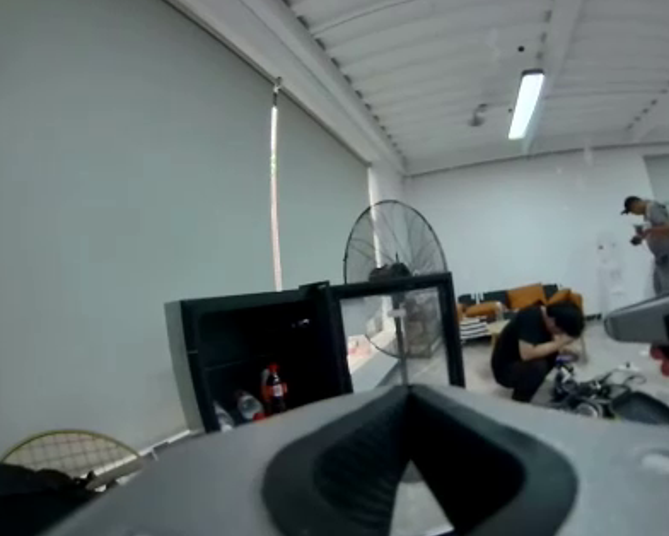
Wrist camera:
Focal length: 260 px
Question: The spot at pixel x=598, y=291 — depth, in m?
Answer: 2.409

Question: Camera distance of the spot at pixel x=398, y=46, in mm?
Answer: 1715

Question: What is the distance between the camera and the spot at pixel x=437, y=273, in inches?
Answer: 28.4

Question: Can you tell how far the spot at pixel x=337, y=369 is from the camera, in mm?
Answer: 724

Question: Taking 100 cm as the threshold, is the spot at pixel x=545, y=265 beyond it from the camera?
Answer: Yes

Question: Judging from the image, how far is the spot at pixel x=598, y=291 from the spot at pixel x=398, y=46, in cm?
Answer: 400.2

